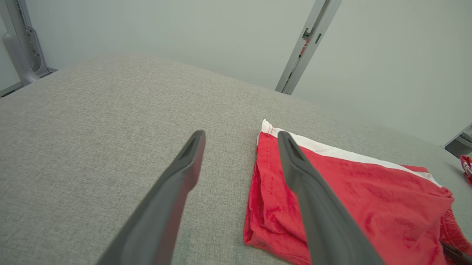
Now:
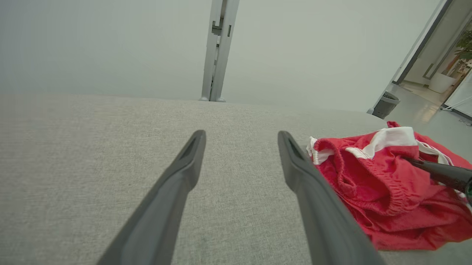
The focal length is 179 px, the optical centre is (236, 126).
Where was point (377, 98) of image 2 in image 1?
[452, 137]
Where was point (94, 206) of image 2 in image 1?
[235, 141]
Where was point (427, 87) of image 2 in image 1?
out of view
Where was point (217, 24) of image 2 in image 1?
[308, 31]
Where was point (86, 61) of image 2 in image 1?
[195, 43]
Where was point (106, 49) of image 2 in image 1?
[213, 36]
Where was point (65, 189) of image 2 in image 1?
[216, 125]
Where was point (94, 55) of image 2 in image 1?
[203, 40]
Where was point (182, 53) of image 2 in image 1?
[271, 50]
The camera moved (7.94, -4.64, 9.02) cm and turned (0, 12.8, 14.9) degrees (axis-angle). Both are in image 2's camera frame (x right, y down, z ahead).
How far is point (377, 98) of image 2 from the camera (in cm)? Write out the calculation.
Match in image 1: (452, 137)
Lens distortion: too large to triangulate
Estimated depth: about 100.5 cm
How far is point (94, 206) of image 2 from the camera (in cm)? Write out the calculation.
Match in image 1: (235, 141)
Lens distortion: too large to triangulate
Estimated depth: about 15.9 cm
